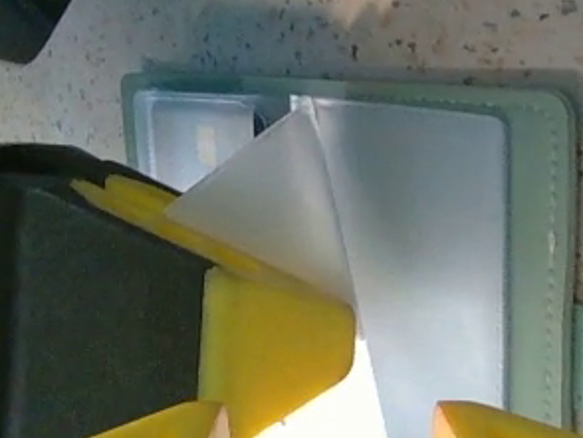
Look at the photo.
distance camera to the point at 363,278 (m): 0.183
farther of the point at 353,177 and the point at 582,58: point at 353,177
camera range to the point at 371,52 (m): 0.176
the point at 28,131 distance from lens (m): 0.338
